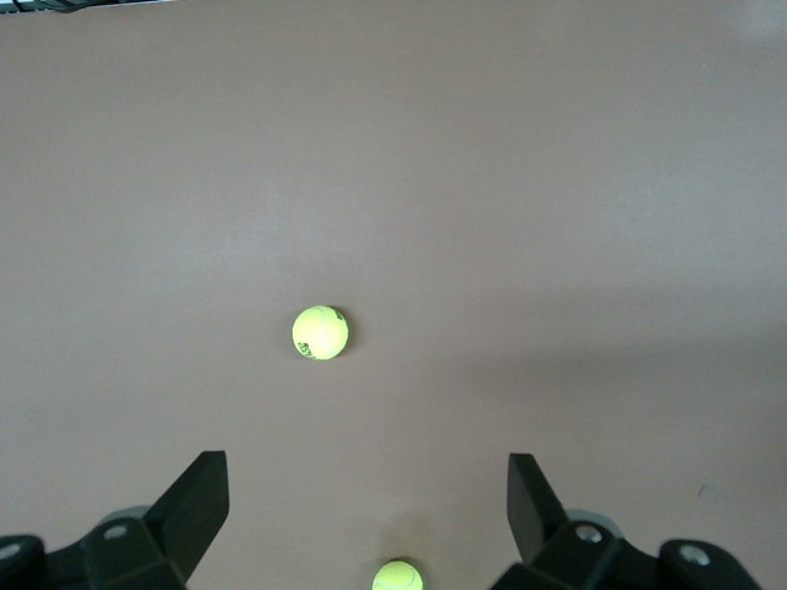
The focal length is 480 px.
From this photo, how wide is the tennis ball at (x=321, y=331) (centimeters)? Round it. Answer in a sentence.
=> The real-world width of the tennis ball at (x=321, y=331) is close to 7 centimetres.
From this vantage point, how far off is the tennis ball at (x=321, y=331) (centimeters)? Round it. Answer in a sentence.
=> The camera's distance to the tennis ball at (x=321, y=331) comes out to 58 centimetres.
